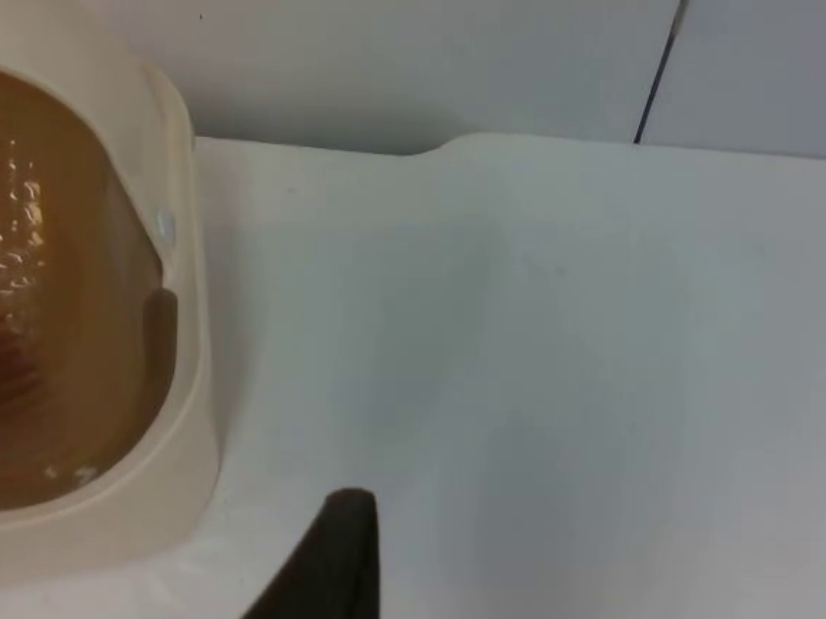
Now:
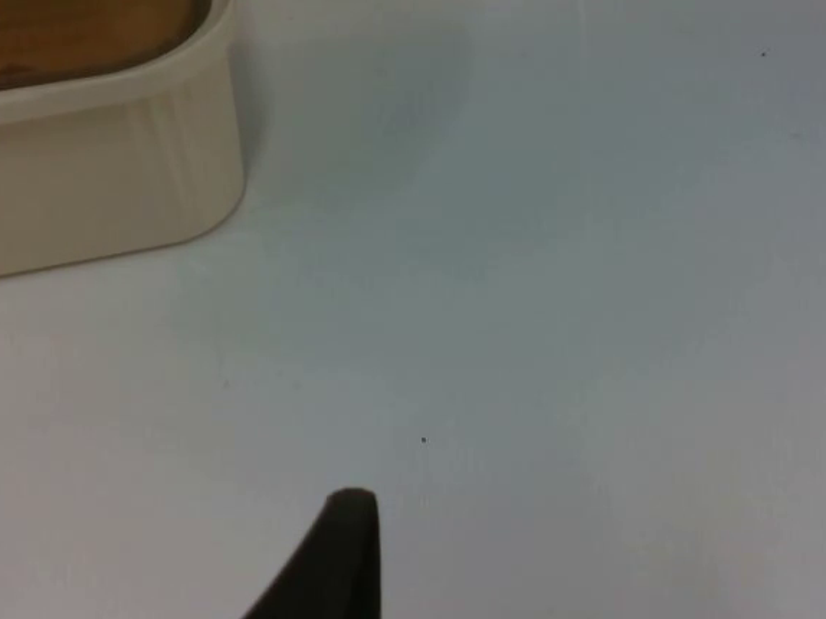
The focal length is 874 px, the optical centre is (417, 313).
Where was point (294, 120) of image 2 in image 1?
[285, 357]
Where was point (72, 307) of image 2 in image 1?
out of view
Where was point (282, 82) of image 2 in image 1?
[275, 294]
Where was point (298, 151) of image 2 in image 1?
[287, 411]
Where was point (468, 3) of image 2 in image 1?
[500, 180]
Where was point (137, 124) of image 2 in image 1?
[78, 523]
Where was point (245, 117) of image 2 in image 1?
[228, 348]
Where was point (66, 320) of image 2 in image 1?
out of view
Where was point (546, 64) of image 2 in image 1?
[585, 288]
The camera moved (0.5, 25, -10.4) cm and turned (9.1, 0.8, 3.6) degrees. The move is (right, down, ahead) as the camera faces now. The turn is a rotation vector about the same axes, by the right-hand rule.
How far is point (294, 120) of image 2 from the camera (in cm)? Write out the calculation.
In image 1: (285, 357)
Lens distortion: small
With the camera's turn undone = (285, 357) rotated by (-9.1, -0.8, -3.6) degrees = (277, 508)
Shift in y = 508 − 120 = 388 px
Pixels from centre = 508 − 313 = 195 px
Depth = (focal length × move down − pixels from centre × move ahead) ÷ shift = (874 × 25 − 195 × (-10.4)) ÷ 388 = (21850 − (-2028)) ÷ 388 = 23878 ÷ 388 = 61.5 cm
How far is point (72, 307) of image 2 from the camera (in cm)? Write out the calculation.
In image 1: out of view, so can't triangulate
Estimated depth ≈ 50.8 cm
